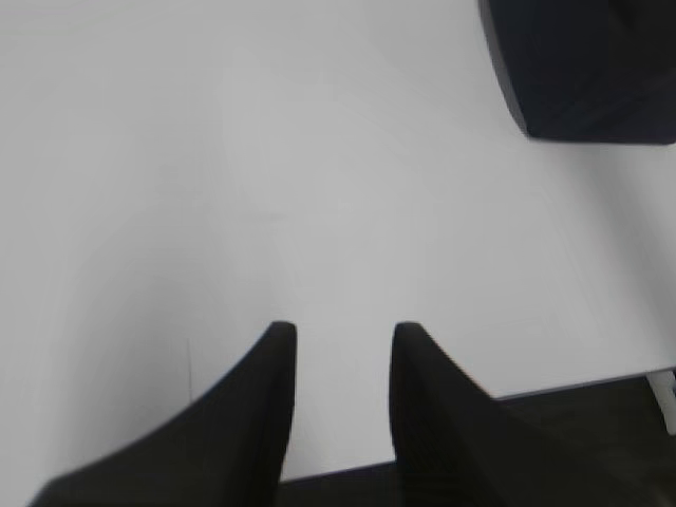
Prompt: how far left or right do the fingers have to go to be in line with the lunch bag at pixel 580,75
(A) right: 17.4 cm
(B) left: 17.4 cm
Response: A

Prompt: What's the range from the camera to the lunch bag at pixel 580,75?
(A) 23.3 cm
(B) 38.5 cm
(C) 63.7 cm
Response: B

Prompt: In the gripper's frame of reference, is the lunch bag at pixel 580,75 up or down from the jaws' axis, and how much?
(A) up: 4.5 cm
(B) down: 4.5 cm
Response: A

